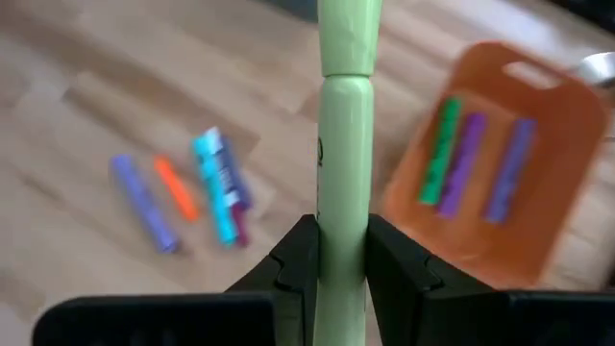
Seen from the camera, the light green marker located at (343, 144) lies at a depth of 9 centimetres.
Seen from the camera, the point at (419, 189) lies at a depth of 34 centimetres.
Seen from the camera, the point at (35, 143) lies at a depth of 36 centimetres.
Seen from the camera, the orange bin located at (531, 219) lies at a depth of 30 centimetres.
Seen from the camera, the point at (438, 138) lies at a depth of 34 centimetres.
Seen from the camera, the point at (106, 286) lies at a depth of 33 centimetres.
